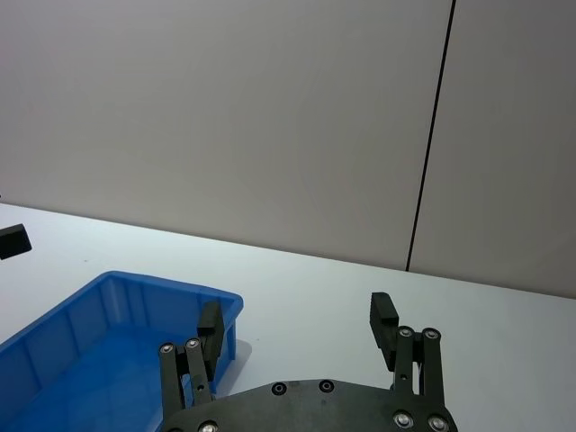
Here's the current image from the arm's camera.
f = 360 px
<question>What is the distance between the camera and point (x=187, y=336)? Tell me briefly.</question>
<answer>The estimated depth of point (x=187, y=336) from the camera is 16.1 inches.</answer>
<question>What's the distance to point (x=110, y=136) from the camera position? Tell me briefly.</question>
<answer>Looking through the camera, point (x=110, y=136) is about 24.8 inches away.</answer>
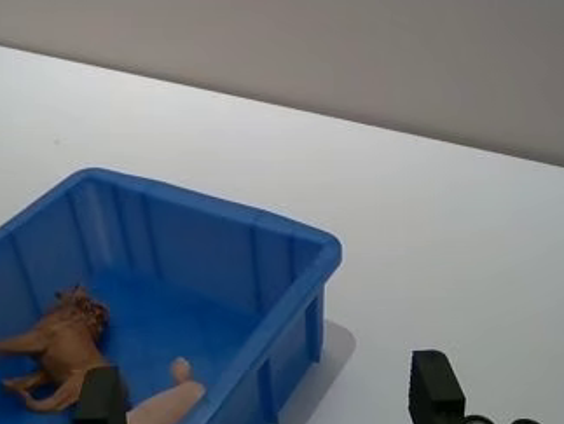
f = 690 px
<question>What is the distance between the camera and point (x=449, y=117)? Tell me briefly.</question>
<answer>The estimated depth of point (x=449, y=117) from the camera is 21.6 inches.</answer>
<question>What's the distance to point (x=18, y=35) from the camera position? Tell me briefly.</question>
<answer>Looking through the camera, point (x=18, y=35) is about 29.5 inches away.</answer>
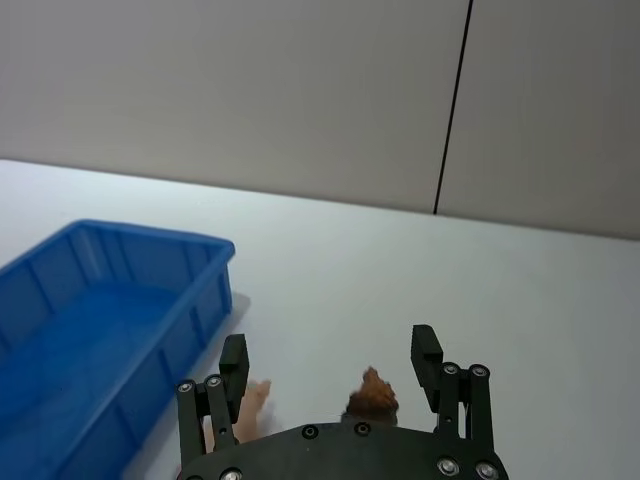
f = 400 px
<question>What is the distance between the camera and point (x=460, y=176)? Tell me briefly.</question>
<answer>The estimated depth of point (x=460, y=176) from the camera is 19.7 inches.</answer>
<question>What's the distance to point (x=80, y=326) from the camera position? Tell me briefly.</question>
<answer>Looking through the camera, point (x=80, y=326) is about 14.3 inches away.</answer>
